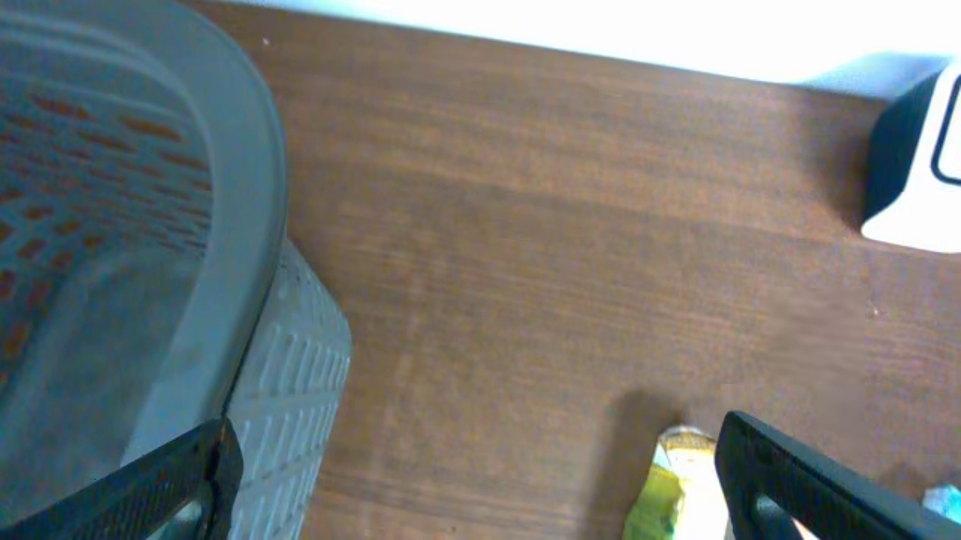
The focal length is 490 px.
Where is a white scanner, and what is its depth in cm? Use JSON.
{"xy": [916, 165], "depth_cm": 36.0}
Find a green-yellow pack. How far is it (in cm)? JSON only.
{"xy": [670, 488], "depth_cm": 33.7}
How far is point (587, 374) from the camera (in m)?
0.39
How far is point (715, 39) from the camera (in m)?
0.43
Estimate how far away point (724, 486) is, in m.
0.09
